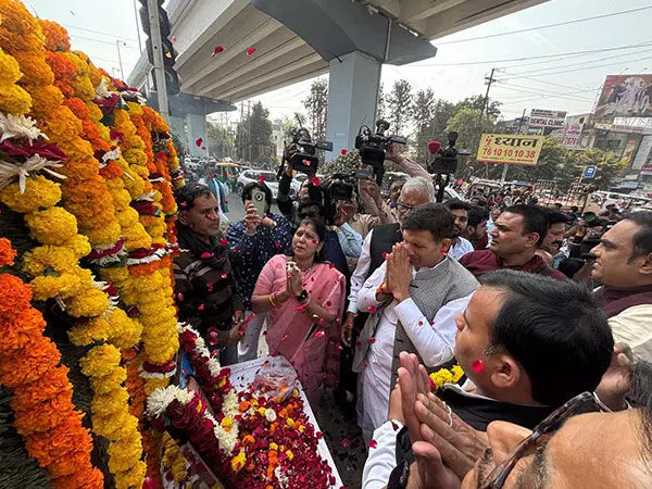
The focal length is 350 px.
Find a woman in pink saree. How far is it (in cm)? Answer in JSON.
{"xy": [303, 309], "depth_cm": 241.8}
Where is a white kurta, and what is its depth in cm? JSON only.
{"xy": [384, 340], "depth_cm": 212.7}
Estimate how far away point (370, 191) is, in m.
3.282
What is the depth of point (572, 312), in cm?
117.9
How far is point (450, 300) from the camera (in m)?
1.964
